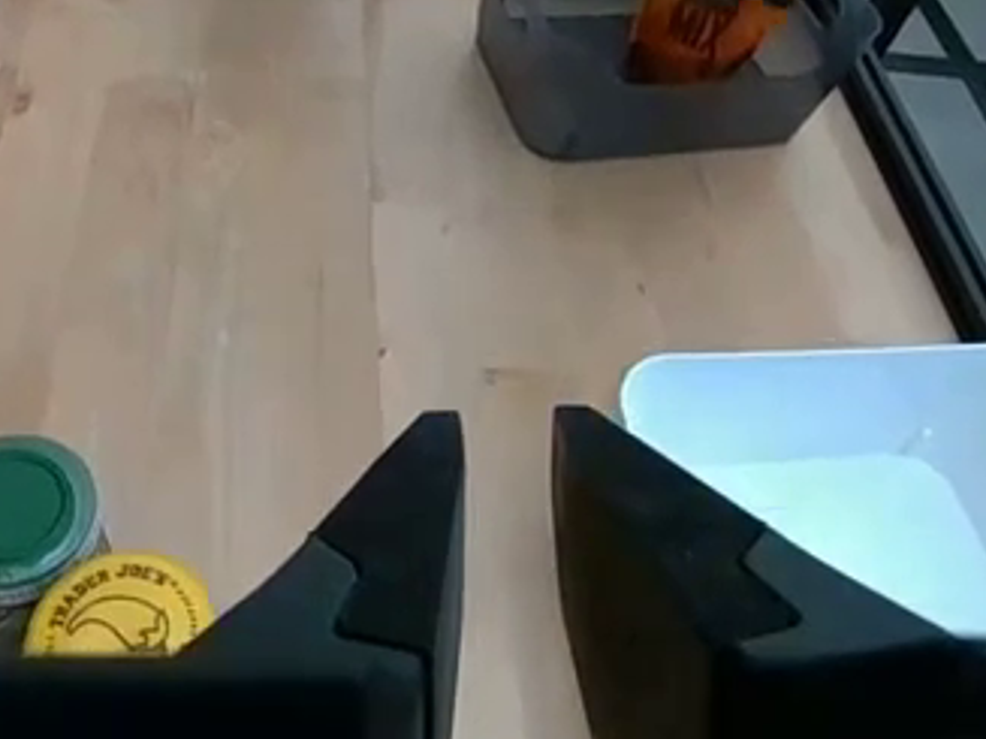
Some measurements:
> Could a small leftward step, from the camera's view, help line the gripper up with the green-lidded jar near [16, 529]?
Yes.
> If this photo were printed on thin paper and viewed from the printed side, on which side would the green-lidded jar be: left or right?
Left.
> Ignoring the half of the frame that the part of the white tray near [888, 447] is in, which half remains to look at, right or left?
Left.
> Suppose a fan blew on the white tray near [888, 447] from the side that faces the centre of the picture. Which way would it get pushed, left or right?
Right.
